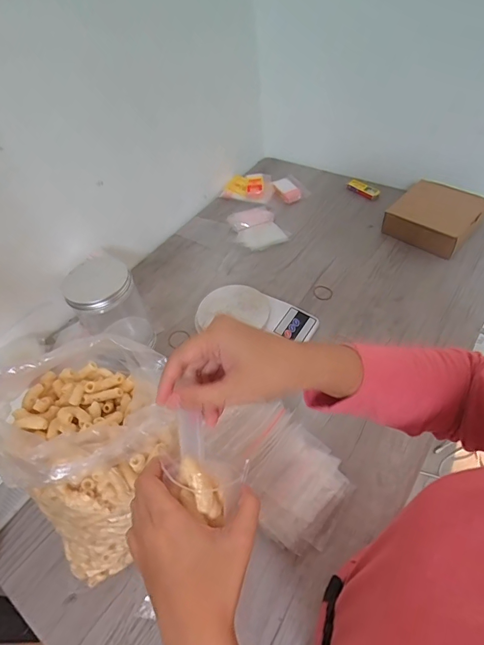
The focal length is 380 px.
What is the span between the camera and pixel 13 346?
0.72 m

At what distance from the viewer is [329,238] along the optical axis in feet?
2.84

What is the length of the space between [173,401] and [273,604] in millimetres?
348

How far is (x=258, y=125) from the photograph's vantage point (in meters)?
1.06

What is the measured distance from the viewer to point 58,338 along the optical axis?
30.90 inches

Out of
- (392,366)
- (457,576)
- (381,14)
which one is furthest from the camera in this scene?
(381,14)

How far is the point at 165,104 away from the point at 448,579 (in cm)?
124.3

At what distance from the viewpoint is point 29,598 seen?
501 millimetres

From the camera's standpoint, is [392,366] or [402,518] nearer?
[402,518]

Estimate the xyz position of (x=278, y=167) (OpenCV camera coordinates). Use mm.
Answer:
(106, -449, 1098)

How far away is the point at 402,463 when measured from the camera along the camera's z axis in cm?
55.3

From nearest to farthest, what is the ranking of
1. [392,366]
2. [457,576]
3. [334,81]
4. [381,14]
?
1. [457,576]
2. [392,366]
3. [381,14]
4. [334,81]

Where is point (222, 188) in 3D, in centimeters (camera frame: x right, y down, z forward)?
(-5.4, -37.1, 105.5)

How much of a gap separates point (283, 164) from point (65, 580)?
42.55 inches

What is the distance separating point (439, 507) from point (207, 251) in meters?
0.74

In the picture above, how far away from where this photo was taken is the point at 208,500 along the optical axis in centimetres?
28.6

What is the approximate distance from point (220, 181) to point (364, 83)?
46.4 centimetres

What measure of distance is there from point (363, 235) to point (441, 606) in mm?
759

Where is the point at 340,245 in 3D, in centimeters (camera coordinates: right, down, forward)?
(22.0, -17.2, 84.7)

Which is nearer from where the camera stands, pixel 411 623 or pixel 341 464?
pixel 411 623

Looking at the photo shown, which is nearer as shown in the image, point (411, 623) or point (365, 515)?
point (411, 623)

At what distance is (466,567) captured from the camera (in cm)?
21.5

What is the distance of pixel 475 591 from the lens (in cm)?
20.5
